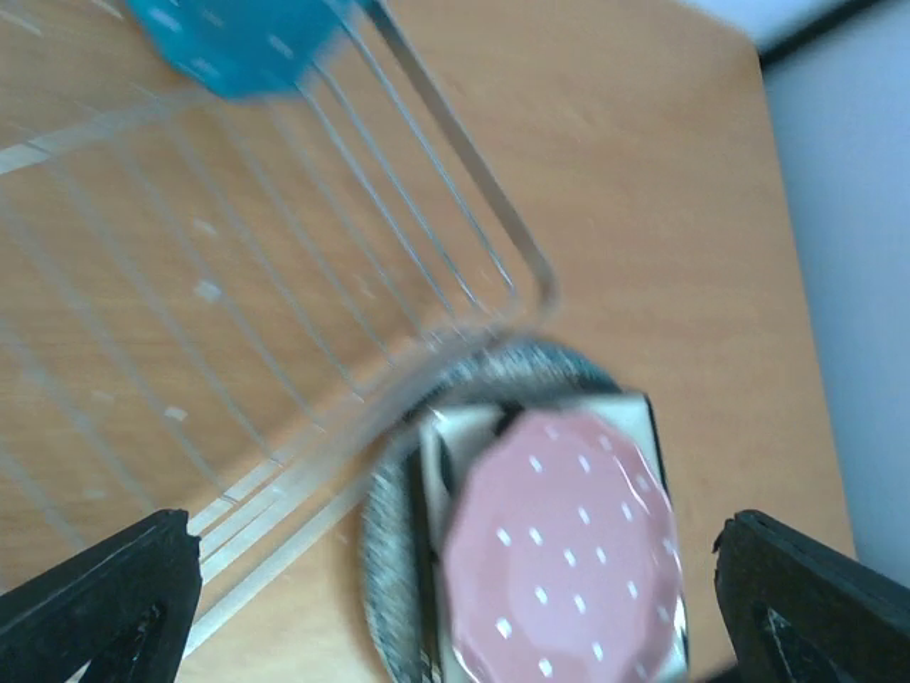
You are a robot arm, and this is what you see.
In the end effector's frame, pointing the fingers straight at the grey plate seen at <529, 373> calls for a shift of 53 millimetres right and 120 millimetres down.
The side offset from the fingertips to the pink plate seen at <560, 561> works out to 68 millimetres right.
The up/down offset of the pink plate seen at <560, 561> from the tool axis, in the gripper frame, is 208 millimetres down.
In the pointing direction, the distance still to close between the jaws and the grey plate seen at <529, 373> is 291 millimetres.
